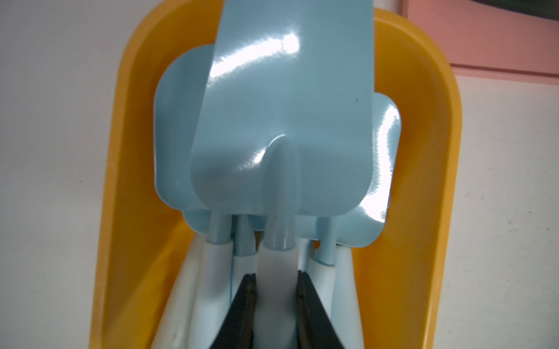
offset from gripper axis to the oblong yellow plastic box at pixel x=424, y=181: 8.0 cm right, then 3.5 cm up
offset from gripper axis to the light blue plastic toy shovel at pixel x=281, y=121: 0.2 cm right, then 6.7 cm up
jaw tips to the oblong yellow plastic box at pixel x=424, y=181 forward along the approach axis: 3.0 cm
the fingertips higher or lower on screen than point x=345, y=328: higher
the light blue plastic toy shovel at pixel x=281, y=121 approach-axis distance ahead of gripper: 2.5 cm
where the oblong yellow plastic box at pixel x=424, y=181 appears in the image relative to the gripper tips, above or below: above
